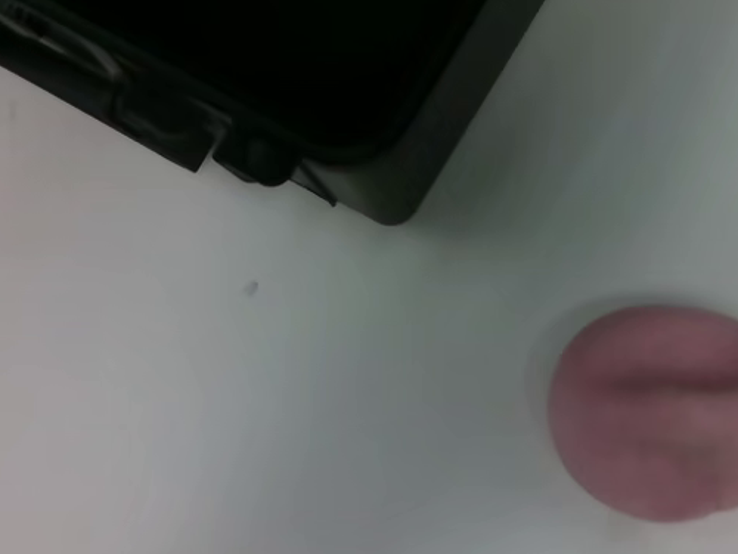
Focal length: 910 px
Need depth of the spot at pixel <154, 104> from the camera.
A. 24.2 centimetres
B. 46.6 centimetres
A
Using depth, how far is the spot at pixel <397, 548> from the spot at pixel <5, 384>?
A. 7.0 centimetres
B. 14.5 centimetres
B
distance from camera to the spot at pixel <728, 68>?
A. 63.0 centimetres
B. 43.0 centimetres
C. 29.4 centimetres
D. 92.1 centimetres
C
